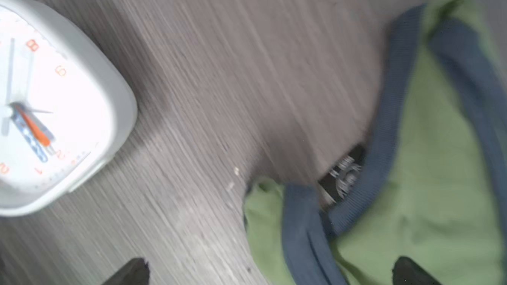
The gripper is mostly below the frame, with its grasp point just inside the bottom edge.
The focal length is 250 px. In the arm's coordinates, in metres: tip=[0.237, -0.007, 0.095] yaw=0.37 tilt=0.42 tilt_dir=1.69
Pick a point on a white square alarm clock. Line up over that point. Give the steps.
White square alarm clock: pixel (9, 97)
Where the gripper would land: (248, 207)
Gap right in the picture ≈ -0.123 m
Gap up in the picture ≈ 0.065 m
Picture right, in the arm's axes = (cos(yaw), sin(yaw)) = (cos(0.37), sin(0.37)) = (0.932, 0.362)
Picture up, in the arm's axes = (-sin(yaw), cos(yaw)) = (-0.362, 0.932)
Move = gap right × picture right + gap up × picture up = -0.123 × (0.932, 0.362) + 0.065 × (-0.362, 0.932) = (-0.138, 0.016) m
Goal = tip + move = (0.237, -0.007) + (-0.138, 0.016) = (0.099, 0.009) m
Distance to move = √((-0.138)² + 0.016²) = 0.139 m
Lined up already (within 0.02 m)? 0.139 ≥ 0.02, so no
